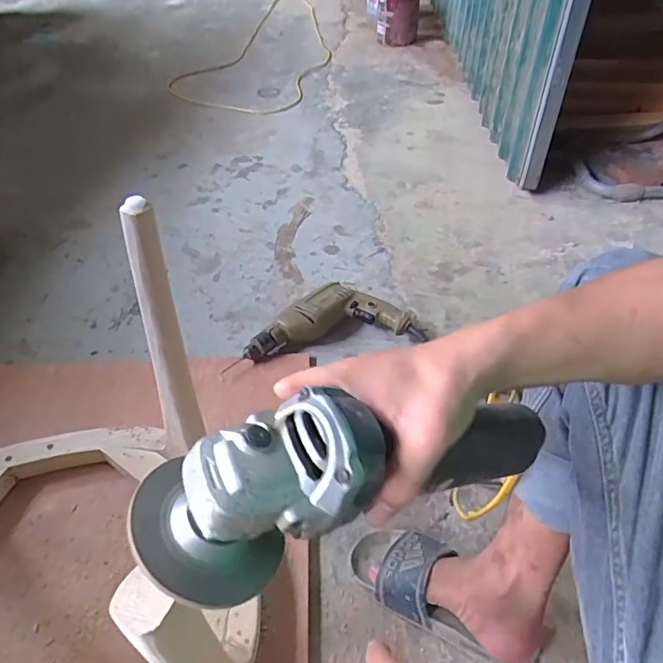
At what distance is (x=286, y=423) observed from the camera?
289 millimetres

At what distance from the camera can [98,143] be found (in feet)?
5.822

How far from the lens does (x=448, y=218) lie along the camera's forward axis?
51.56 inches

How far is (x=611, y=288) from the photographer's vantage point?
1.154 feet

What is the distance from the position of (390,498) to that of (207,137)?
1.643 meters

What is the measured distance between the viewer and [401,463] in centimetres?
29.1

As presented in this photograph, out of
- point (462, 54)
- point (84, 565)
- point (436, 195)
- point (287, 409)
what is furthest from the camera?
point (462, 54)

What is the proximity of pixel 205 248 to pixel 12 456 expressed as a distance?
64.0 cm

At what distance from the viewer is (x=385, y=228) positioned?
1283 mm

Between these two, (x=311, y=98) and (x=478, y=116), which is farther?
(x=311, y=98)

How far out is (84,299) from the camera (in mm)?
1158

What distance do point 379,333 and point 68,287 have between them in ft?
2.380

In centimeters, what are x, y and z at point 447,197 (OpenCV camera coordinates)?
(30.4, -35.0, 136.7)

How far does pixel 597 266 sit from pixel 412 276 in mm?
704

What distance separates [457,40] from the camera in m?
2.110

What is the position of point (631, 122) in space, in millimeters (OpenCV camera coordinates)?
(802, -560, 1399)

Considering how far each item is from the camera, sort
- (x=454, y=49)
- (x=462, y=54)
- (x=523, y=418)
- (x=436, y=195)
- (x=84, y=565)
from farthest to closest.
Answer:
1. (x=454, y=49)
2. (x=462, y=54)
3. (x=436, y=195)
4. (x=84, y=565)
5. (x=523, y=418)

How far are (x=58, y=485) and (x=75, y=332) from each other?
379 millimetres

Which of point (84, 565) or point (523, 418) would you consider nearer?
point (523, 418)

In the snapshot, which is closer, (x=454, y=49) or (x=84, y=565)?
(x=84, y=565)

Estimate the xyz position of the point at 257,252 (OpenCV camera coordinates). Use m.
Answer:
(-0.178, -0.191, 1.258)

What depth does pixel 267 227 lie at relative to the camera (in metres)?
1.340

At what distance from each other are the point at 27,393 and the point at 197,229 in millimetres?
578
